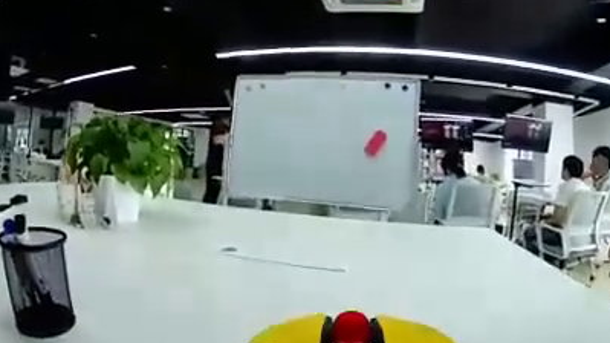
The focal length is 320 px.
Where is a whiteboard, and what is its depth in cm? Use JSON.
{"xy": [303, 127], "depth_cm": 149.3}
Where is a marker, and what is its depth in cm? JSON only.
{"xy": [350, 326], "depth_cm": 10.5}
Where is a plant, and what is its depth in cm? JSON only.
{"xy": [136, 150], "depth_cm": 69.9}
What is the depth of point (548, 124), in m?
2.97
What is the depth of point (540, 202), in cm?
309.1
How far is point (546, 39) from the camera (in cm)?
318.3
